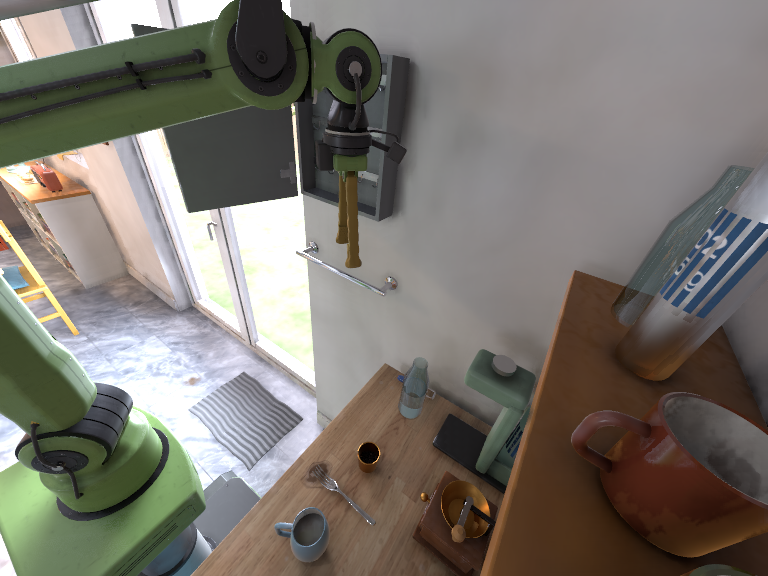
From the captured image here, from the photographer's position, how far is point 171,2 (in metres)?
1.141

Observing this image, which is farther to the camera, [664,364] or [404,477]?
[404,477]

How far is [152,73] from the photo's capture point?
30.6cm

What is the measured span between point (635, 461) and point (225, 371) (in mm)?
2304

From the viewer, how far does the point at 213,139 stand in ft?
2.290

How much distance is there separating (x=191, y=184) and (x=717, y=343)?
1045 millimetres

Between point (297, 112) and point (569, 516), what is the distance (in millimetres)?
946

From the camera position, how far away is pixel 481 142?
0.643m

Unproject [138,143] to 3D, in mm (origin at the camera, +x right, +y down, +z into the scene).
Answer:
(-1504, -886, 1821)

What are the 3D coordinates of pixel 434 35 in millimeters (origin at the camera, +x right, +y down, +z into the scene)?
(103, -515, 606)

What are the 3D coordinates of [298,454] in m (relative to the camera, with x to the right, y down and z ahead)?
(-0.482, 0.939, 1.675)

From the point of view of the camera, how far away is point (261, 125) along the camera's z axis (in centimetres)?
74.9

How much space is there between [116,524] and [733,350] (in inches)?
45.06

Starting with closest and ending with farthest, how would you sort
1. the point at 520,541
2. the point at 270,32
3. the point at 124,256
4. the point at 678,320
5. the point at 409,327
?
the point at 520,541 < the point at 270,32 < the point at 678,320 < the point at 409,327 < the point at 124,256

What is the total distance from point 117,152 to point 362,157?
218.7 cm

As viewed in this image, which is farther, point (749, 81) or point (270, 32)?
point (749, 81)

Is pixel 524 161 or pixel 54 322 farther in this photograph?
pixel 54 322

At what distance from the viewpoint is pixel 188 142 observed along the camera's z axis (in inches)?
26.39

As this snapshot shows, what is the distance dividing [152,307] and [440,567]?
2843 mm

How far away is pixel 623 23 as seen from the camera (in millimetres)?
458

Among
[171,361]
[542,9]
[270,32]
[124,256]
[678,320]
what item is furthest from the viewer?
[124,256]

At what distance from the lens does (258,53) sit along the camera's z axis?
298 mm

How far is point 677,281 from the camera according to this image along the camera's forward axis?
1.047 ft
